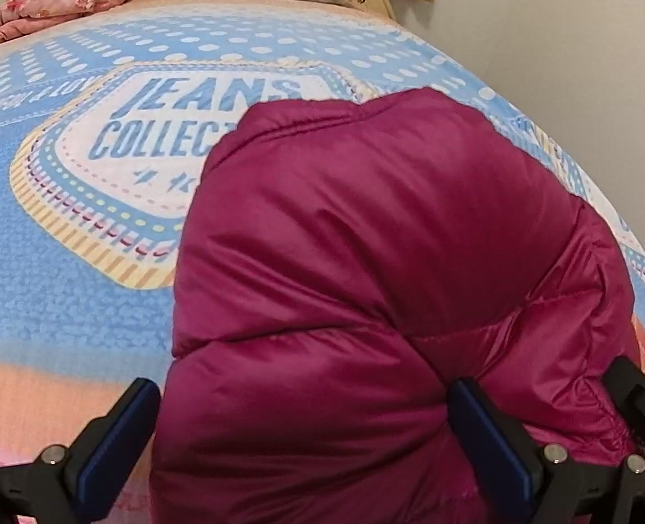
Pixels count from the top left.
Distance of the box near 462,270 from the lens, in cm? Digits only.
not visible
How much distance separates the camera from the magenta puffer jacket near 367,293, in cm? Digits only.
10.6
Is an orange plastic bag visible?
no
